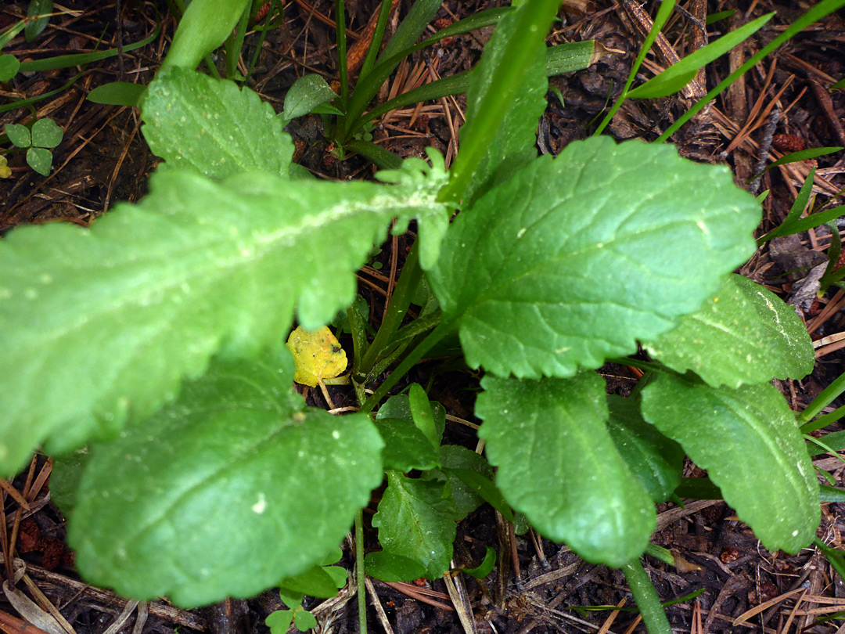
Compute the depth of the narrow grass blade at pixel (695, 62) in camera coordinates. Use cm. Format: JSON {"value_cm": 18.7}
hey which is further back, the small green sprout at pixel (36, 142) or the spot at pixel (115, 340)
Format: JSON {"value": "small green sprout at pixel (36, 142)"}
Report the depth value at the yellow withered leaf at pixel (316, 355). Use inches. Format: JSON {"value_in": 8.4}
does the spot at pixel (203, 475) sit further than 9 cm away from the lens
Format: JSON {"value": true}
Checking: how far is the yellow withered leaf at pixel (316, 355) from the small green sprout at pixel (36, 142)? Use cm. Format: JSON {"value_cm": 10.4}
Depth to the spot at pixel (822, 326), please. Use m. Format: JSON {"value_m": 0.253}
